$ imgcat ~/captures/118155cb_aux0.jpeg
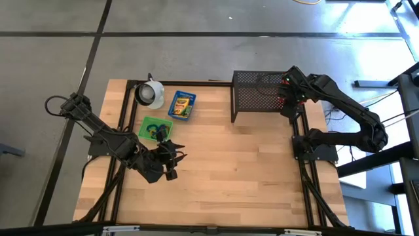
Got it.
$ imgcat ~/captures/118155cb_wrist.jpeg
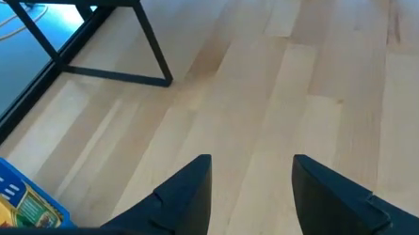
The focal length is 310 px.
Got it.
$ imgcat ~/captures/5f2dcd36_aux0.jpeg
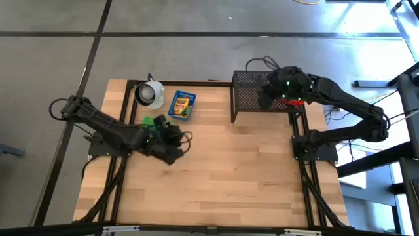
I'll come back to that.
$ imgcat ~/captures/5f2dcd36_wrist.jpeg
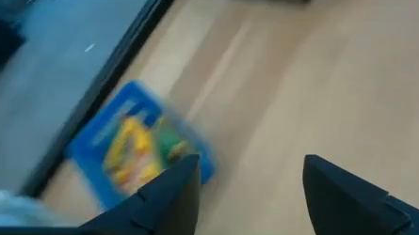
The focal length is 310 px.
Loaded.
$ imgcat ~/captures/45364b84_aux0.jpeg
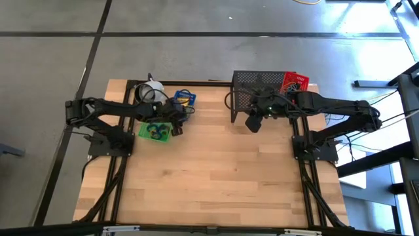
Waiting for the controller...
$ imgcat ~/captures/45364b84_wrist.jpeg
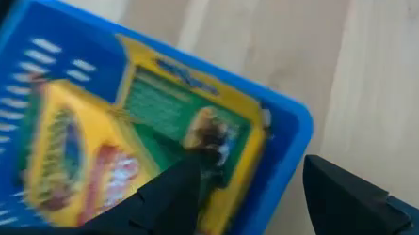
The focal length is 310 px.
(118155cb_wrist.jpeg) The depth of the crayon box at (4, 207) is 35 cm.
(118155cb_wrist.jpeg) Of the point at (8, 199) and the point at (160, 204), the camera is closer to the point at (160, 204).
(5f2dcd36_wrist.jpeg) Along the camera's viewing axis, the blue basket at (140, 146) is 34 cm out.
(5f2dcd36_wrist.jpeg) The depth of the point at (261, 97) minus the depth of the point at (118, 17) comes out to -171 cm.
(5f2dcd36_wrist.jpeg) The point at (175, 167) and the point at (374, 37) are 31 cm apart.
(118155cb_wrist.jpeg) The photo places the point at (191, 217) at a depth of 7 cm.
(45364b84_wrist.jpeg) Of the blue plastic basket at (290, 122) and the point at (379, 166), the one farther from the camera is the point at (379, 166).
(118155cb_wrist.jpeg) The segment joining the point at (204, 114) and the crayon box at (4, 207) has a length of 26 cm.
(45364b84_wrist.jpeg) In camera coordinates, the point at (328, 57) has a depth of 16 cm.
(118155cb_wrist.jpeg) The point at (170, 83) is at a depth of 48 cm.
